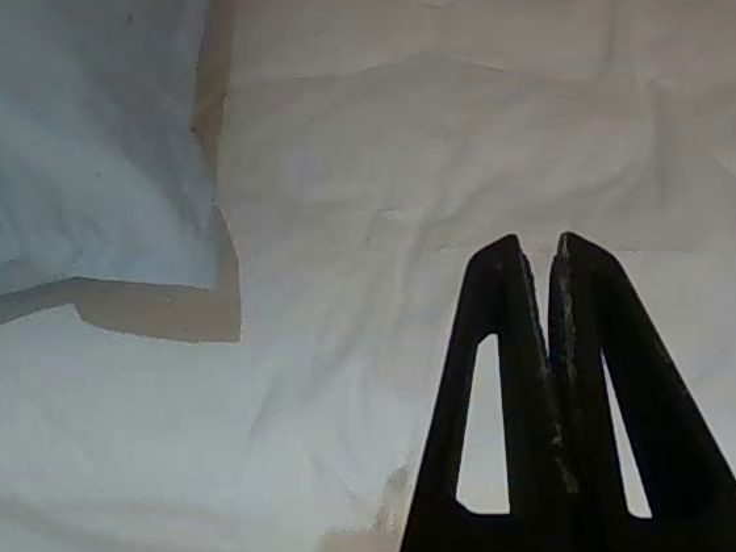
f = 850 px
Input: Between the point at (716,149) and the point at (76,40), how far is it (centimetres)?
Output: 36.7
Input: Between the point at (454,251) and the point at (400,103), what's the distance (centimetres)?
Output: 14.7
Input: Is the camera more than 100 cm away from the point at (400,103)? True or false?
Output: False.
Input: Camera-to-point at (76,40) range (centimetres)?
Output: 39.7
